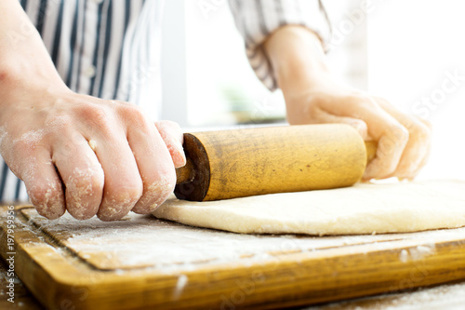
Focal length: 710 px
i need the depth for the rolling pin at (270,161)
82.0 centimeters
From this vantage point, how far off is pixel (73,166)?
67.1 centimeters
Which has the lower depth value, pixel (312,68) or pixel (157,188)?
pixel (157,188)
